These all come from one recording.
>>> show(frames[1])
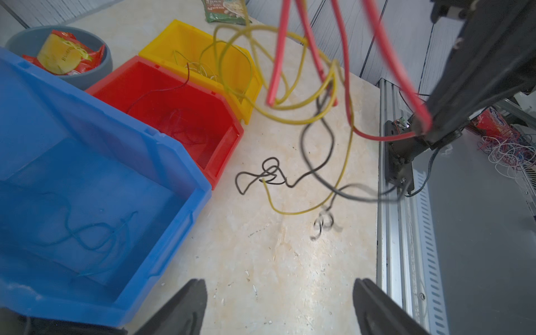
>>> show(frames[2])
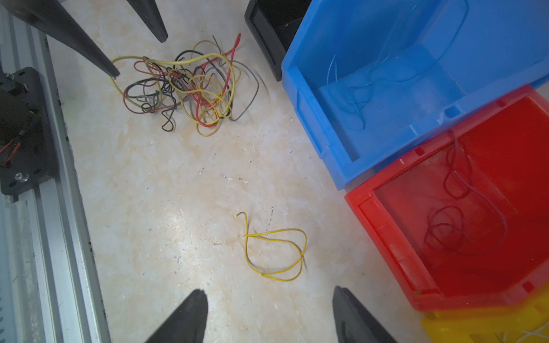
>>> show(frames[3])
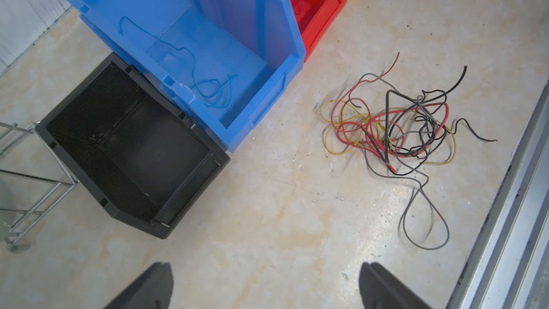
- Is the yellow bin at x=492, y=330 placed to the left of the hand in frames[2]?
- no
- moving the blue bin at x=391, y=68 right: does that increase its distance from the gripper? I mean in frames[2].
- yes
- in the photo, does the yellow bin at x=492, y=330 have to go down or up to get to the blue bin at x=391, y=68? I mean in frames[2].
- up
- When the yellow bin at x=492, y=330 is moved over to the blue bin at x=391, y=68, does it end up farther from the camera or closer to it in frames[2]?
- farther
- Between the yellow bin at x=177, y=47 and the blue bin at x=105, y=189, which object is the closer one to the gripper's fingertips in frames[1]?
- the blue bin
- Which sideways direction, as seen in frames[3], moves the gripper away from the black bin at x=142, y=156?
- right
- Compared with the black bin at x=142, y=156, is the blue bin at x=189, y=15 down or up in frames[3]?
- up
